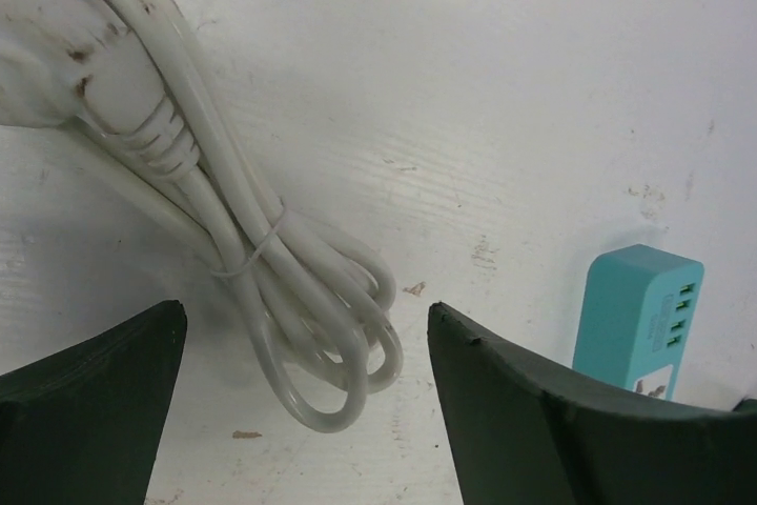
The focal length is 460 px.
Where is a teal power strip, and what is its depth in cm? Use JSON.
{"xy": [642, 281], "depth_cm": 22.3}
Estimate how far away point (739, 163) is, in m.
0.28
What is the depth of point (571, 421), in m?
0.06
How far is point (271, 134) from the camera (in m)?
0.15
